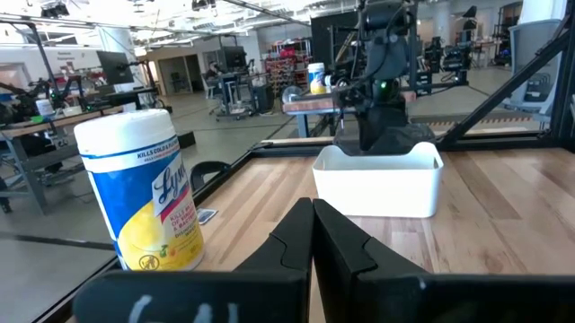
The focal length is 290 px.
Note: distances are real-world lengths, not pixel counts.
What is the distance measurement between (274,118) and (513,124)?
416.1 centimetres

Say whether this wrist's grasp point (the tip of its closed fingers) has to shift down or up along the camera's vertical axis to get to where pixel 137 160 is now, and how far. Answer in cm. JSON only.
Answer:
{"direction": "up", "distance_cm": 2.4}

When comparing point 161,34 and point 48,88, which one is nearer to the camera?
point 48,88

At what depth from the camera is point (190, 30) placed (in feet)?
14.921

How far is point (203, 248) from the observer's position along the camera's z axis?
0.420m

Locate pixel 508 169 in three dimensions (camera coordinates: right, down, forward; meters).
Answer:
(0.418, 0.009, 0.551)

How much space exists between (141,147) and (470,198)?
1.593 ft

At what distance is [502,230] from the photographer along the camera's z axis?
384 mm

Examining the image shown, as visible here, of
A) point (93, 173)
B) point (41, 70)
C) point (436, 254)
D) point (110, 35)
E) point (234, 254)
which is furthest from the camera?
point (110, 35)

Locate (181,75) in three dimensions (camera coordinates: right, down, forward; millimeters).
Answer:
(-1813, -1483, 4845)

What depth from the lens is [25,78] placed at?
3507 millimetres

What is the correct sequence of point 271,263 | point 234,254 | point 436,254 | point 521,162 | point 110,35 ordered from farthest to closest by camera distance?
point 110,35, point 521,162, point 234,254, point 436,254, point 271,263

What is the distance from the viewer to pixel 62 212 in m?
2.778

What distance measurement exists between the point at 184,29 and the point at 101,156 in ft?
16.260

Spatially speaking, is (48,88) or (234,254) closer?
(234,254)

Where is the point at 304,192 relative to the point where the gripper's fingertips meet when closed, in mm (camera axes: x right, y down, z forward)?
(19, 37, 469)

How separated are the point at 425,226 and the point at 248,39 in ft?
16.087

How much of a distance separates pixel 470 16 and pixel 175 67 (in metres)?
4.391

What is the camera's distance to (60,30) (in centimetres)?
405.5

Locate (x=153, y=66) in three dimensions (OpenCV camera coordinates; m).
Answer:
(-2.226, -1.595, 4.722)

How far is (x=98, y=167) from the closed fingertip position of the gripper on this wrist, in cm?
29.1

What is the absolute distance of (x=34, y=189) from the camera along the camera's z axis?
9.111 ft

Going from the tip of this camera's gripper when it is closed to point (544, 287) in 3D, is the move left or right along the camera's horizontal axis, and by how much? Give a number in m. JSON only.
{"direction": "right", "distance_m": 0.021}

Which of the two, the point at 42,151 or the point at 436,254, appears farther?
the point at 42,151

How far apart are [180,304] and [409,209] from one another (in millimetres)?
440

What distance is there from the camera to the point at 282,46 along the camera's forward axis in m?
4.695

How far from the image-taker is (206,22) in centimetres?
456.8
